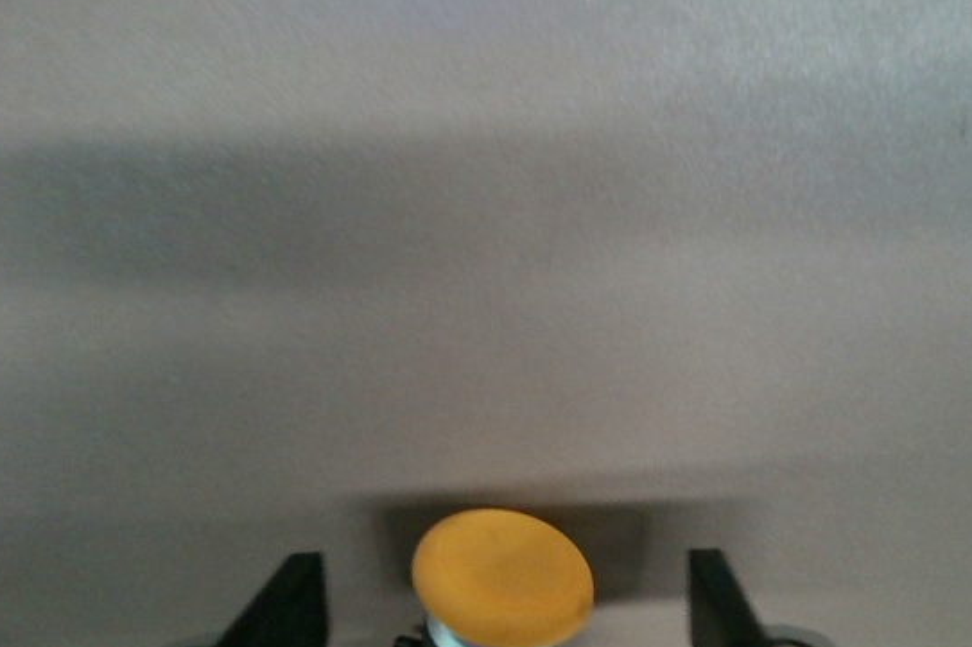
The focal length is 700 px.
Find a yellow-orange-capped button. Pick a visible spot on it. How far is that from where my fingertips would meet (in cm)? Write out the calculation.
Where the fingertips would meet: pixel (507, 570), depth ≈ 16.4 cm
Yellow-orange-capped button: pixel (499, 574), depth ≈ 14.6 cm
Ahead = object depth − fingertip depth = 14.6 − 16.4 = -1.8 cm
Right of the fingertips ≈ 0.0 cm
Down from the fingertips ≈ -0.6 cm
Straight-line distance = √(ahead² + right² + down²) = √((-1.8)² + 0.0² + (-0.6)²) = 1.9 cm
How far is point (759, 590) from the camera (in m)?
0.167
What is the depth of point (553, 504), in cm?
16.2
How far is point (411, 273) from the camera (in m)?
0.147
